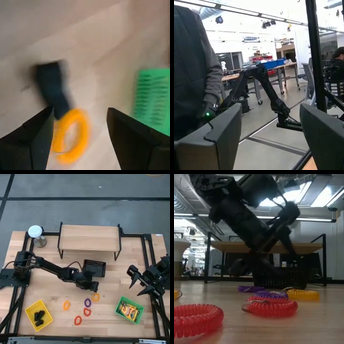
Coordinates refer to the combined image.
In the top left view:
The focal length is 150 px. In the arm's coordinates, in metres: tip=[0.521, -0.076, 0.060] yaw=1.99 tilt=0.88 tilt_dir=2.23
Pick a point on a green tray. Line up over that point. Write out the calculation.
Green tray: pixel (161, 98)
Spot straight below the gripper: (51, 105)
Gap right in the image ~ 0.191 m
Gap up in the image ~ -0.023 m (as if seen from straight overhead; perspective puts the point's pixel above the landing spot)
Image right, in the arm's axes = (cos(yaw), sin(yaw)) = (cos(1.99), sin(1.99)) = (-0.407, 0.913)
Image up, in the arm's axes = (-sin(yaw), cos(yaw)) = (-0.913, -0.407)
Move = gap right * image right + gap up * image up = 0.191 * (-0.407, 0.913) + (-0.023) * (-0.913, -0.407) = (-0.057, 0.184) m
Target = tip + move = (0.521, -0.076) + (-0.057, 0.184) = (0.464, 0.108) m
Distance to move = sqrt((-0.057)**2 + 0.184**2) = 0.193 m
Lined up to begin with (within 0.02 m)? 0.193 >= 0.02, so no
